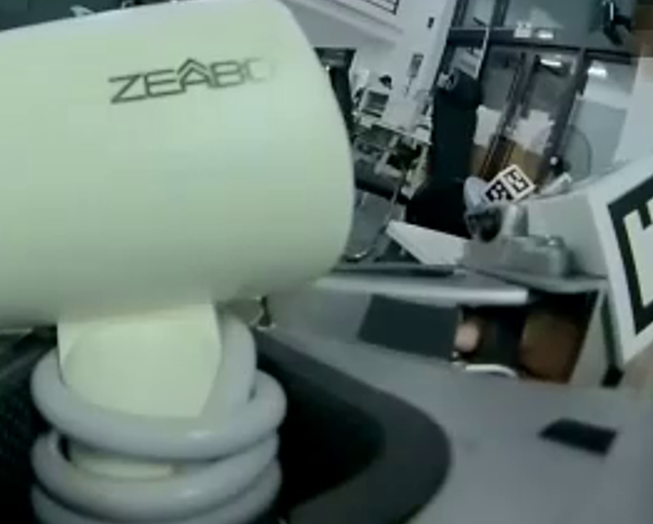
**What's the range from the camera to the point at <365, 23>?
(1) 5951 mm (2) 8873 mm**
(1) 5951 mm

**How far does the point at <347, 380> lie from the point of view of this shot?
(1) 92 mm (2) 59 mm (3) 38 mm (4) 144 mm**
(1) 92 mm

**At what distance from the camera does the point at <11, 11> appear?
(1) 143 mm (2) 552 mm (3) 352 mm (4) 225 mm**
(2) 552 mm

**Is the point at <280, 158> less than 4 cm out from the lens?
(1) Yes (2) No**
(2) No

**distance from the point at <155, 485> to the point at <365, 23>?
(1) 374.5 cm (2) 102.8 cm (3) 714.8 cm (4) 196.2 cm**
(3) 714.8 cm

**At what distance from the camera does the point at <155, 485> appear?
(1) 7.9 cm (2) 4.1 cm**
(1) 7.9 cm

